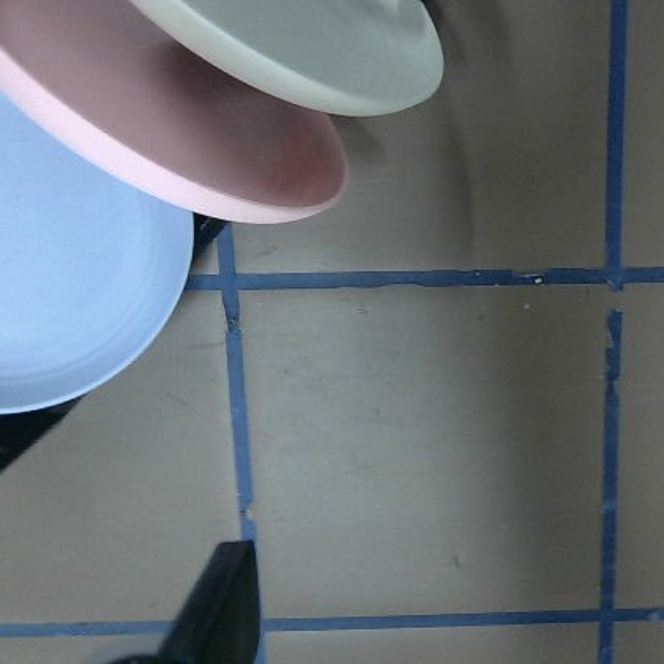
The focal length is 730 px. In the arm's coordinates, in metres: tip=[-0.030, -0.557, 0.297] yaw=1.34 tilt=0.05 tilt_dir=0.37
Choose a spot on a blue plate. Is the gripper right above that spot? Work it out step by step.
Blue plate: pixel (51, 267)
Where the gripper would land: (426, 310)
Offset right in the image ≈ -0.217 m
Offset up in the image ≈ 0.036 m
Image right, in the arm's axes = (cos(yaw), sin(yaw)) = (cos(1.34), sin(1.34)) = (0.229, 0.973)
Image up, in the arm's axes = (-sin(yaw), cos(yaw)) = (-0.973, 0.229)
Move = offset right × image right + offset up × image up = -0.217 × (0.229, 0.973) + 0.036 × (-0.973, 0.229) = (-0.085, -0.203) m
New position = tip + move = (-0.030, -0.557) + (-0.085, -0.203) = (-0.115, -0.760) m
Length of the move = √((-0.085)² + (-0.203)²) = 0.220 m
Lined up (within 0.02 m)? 0.220 ≥ 0.02, so no
